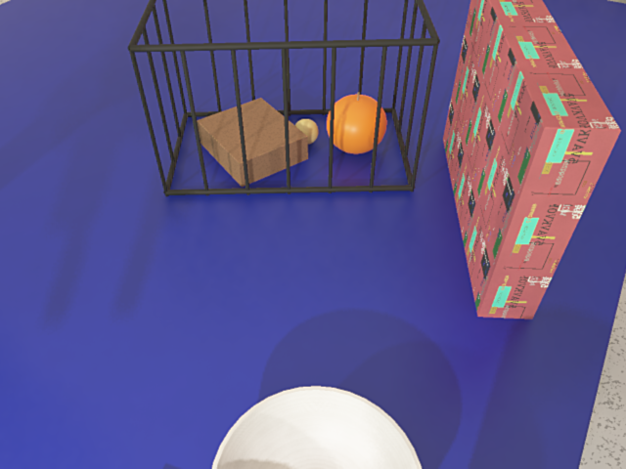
- Give the depth of pixel (533, 409) relative to the camera.
Options: 0.461 metres | 0.101 metres | 0.216 metres
- 0.461 metres
- I'm trying to tell which is farther from the camera, the ball near (308, 129) or pixel (350, 335).
Options: the ball near (308, 129) | pixel (350, 335)
- the ball near (308, 129)
- Estimate depth: the box near (257, 141).
Options: 0.671 metres | 0.330 metres | 1.362 metres
- 0.671 metres
- From this vantage point, how far off is pixel (367, 201)?
Options: 0.360 metres | 0.646 metres
- 0.646 metres
